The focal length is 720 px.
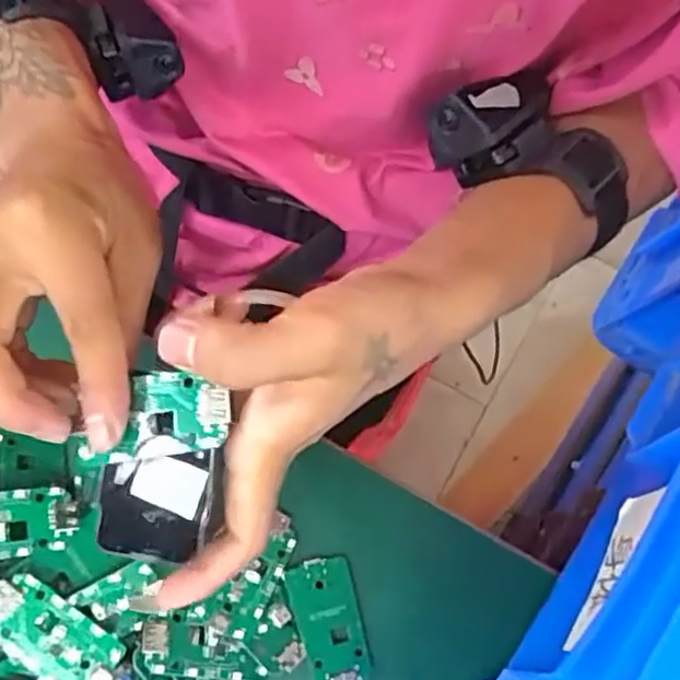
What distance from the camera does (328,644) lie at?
33.9 cm

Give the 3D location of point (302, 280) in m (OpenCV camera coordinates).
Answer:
(-0.025, -0.036, 0.453)

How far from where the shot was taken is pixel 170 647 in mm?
313

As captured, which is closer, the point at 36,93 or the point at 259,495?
the point at 259,495

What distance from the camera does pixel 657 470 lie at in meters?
0.34

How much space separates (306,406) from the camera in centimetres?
25.0

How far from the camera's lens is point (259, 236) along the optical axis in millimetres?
446

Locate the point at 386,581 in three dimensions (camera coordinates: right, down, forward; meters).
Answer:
(0.023, 0.122, 0.355)

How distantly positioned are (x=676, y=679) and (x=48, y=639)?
24.3 cm

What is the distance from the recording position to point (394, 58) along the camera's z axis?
0.34m

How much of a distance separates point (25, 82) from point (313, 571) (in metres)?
0.26

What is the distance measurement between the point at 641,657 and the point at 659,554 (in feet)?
0.14

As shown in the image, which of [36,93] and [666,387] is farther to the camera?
[666,387]

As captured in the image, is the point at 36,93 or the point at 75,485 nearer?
the point at 36,93

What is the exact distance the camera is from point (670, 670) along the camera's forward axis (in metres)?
0.22

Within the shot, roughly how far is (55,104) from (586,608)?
322 millimetres

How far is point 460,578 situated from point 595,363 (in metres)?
0.73

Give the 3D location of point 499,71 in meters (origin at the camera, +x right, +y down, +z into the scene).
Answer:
(0.072, -0.123, 0.354)

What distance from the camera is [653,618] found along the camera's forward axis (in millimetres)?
234

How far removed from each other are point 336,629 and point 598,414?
0.47 metres

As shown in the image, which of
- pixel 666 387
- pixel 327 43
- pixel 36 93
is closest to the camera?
pixel 36 93

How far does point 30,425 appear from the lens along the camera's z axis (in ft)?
0.79

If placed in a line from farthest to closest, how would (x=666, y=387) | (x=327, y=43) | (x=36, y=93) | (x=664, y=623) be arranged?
(x=666, y=387), (x=327, y=43), (x=36, y=93), (x=664, y=623)
